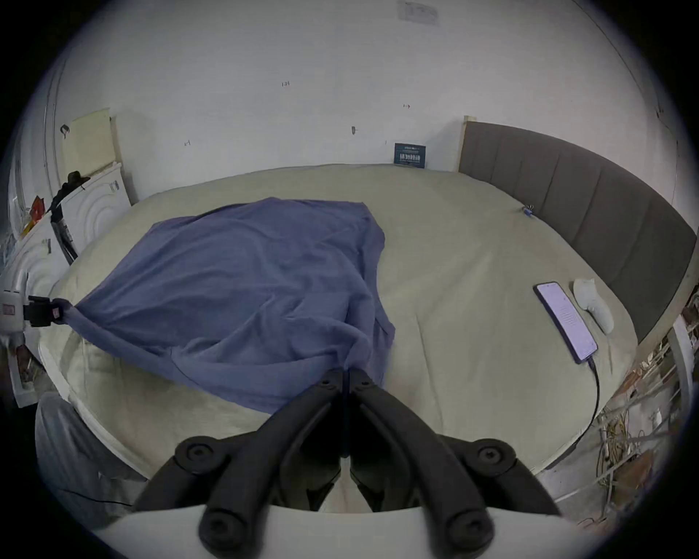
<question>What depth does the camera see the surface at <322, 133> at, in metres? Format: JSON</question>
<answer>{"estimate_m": 0.878}</answer>
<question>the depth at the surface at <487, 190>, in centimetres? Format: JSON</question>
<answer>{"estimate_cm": 58.7}</answer>
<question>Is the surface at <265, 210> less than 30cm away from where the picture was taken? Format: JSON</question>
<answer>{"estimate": false}</answer>
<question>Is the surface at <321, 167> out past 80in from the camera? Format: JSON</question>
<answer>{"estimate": false}</answer>
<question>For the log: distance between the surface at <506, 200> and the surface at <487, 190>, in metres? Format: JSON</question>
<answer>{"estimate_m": 0.096}</answer>
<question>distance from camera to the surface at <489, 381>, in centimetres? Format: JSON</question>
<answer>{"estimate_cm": 17.0}</answer>
